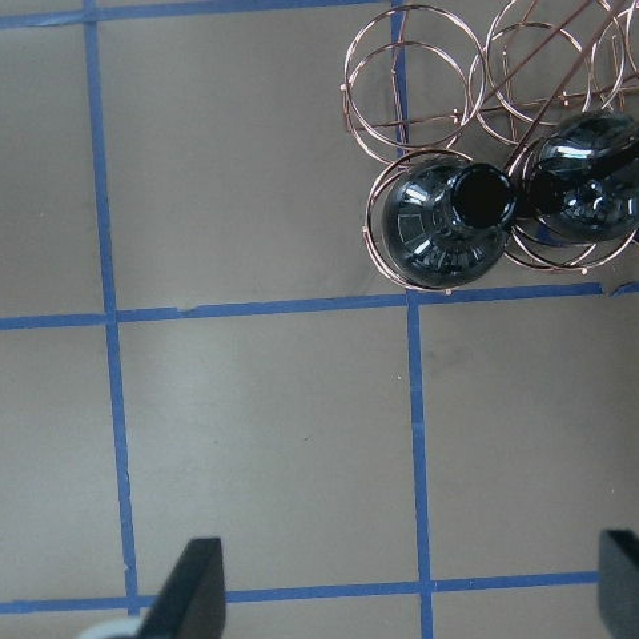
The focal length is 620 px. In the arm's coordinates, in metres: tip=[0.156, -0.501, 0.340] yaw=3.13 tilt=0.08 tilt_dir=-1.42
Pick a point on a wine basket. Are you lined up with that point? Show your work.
Wine basket: at (505, 92)
Going straight down, the gripper lands at: (382, 382)
Error right in the picture: about 0.100 m
Error up in the picture: about 0.231 m
Picture right, in the arm's axes = (cos(yaw), sin(yaw)) = (cos(3.13), sin(3.13)) = (-1.000, 0.012)
Picture up, in the arm's axes = (-sin(yaw), cos(yaw)) = (-0.012, -1.000)
Move = error right * picture right + error up * picture up = 0.100 * (-1.000, 0.012) + 0.231 * (-0.012, -1.000) = (-0.103, -0.230) m
Target = tip + move = (0.156, -0.501) + (-0.103, -0.230) = (0.053, -0.731) m
Length of the move = sqrt((-0.103)^2 + (-0.230)^2) = 0.252 m
Lined up (within 0.02 m)? 0.252 >= 0.02, so no
